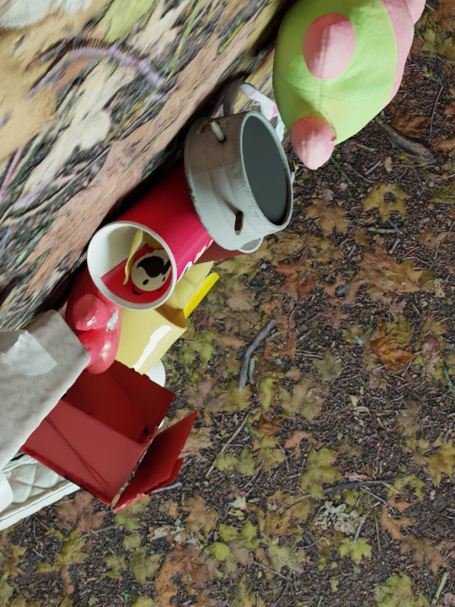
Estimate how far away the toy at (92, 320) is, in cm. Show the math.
Edges: (77, 276), (113, 363)
Actual size ≈ 7.6 cm
Apparent size = √((113 − 77)² + (363 − 276)²) = 94 px
Focal length ≈ 770 px
Distance = focal length × actual size / apparent size = 770 × 7.6 / 94 = 62.3 cm
